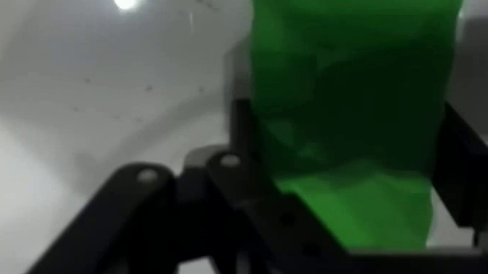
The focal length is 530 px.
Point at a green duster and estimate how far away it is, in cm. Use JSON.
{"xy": [352, 14], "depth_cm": 14.0}
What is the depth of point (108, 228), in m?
0.100
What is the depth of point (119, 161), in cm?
18.2
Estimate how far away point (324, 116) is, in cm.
15.0
